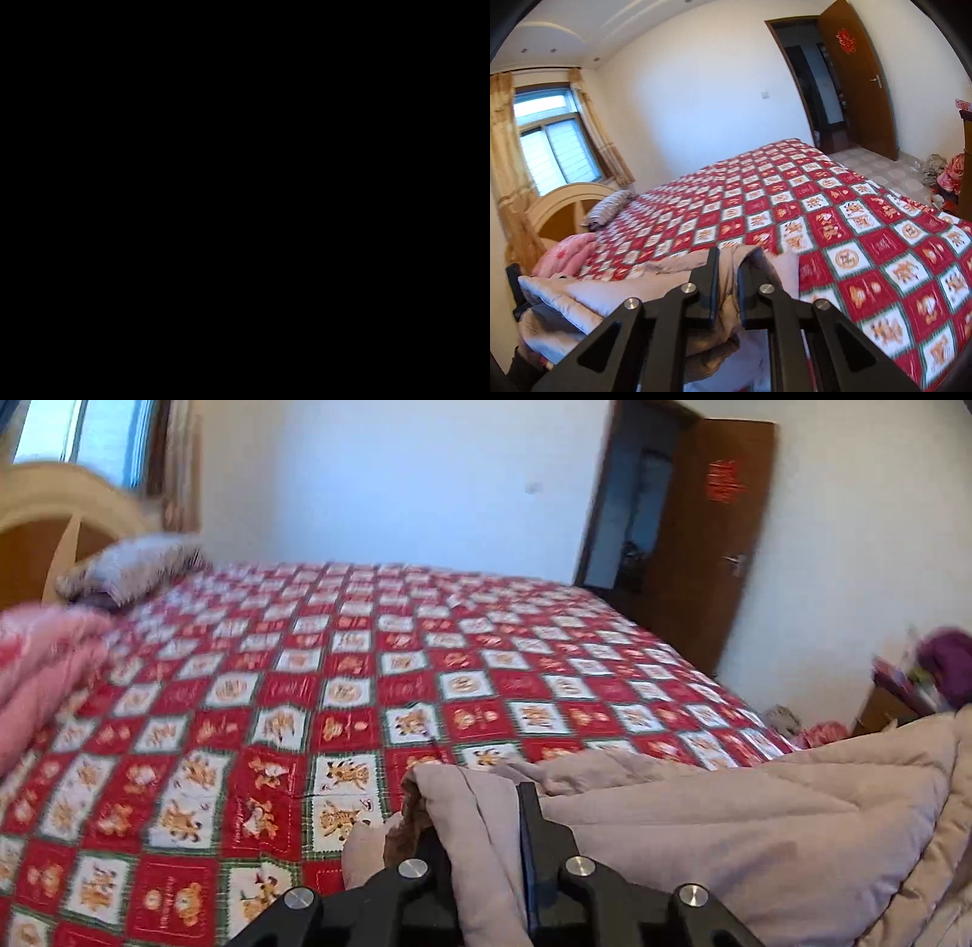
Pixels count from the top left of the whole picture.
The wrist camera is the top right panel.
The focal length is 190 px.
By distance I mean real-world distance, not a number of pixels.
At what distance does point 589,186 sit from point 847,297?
2.124 metres

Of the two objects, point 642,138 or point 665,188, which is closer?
point 665,188

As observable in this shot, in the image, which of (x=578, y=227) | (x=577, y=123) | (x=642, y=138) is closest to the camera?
(x=578, y=227)

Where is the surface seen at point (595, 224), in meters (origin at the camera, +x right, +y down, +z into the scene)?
(-1.184, 0.166, 1.377)

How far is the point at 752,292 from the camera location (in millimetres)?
75

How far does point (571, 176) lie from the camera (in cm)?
148.4

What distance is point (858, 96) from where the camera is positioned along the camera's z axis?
5.312ft

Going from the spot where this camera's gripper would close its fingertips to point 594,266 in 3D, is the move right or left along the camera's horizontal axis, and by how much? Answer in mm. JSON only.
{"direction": "left", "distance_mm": 688}

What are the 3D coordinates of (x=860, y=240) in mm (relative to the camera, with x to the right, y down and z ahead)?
(305, 77, 333)

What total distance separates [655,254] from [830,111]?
4.335 meters

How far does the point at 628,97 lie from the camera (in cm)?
198.3

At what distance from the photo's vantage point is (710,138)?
2264 mm

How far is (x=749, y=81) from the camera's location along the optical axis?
1907 mm

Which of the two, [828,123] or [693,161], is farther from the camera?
[828,123]

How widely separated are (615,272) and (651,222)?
0.374 metres

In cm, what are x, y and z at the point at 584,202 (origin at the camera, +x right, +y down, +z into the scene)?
(-138.8, -3.4, 143.7)

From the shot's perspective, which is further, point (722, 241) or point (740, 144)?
point (740, 144)

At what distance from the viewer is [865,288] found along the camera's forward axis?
23.7cm

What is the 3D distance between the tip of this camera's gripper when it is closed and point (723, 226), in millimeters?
504

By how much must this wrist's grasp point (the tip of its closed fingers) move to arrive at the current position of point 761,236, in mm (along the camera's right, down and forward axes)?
(102, 50, 380)

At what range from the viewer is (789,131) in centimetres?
215.9

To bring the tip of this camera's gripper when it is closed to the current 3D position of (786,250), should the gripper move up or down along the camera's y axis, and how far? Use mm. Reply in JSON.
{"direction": "down", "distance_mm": 69}

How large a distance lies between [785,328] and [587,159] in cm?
252.4

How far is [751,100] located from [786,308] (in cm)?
240.3

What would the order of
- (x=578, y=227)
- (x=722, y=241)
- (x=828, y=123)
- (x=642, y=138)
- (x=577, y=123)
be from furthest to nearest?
(x=828, y=123), (x=642, y=138), (x=577, y=123), (x=578, y=227), (x=722, y=241)

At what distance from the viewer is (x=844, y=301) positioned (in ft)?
0.797

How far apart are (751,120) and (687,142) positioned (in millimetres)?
877
